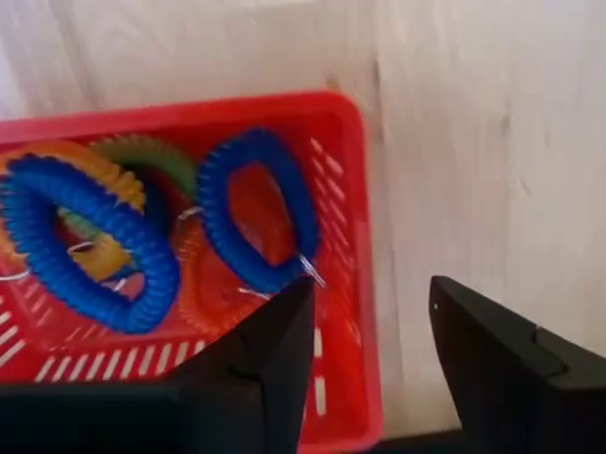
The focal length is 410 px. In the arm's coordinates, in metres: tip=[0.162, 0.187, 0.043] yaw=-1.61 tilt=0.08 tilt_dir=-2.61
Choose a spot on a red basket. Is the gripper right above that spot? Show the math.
Red basket: pixel (14, 338)
Going straight down, the gripper lands at: (379, 293)
Gap right in the image ≈ -0.138 m
Gap up in the image ≈ -0.046 m
Image right, in the arm's axes = (cos(yaw), sin(yaw)) = (cos(-1.61), sin(-1.61)) = (-0.039, -0.999)
Image up, in the arm's axes = (-sin(yaw), cos(yaw)) = (0.999, -0.039)
Move = gap right * image right + gap up * image up = -0.138 * (-0.039, -0.999) + (-0.046) * (0.999, -0.039) = (-0.041, 0.140) m
Target = tip + move = (0.162, 0.187) + (-0.041, 0.140) = (0.121, 0.327) m
Length of the move = sqrt((-0.041)^2 + 0.140^2) = 0.146 m
Lined up (within 0.02 m)? 0.146 >= 0.02, so no
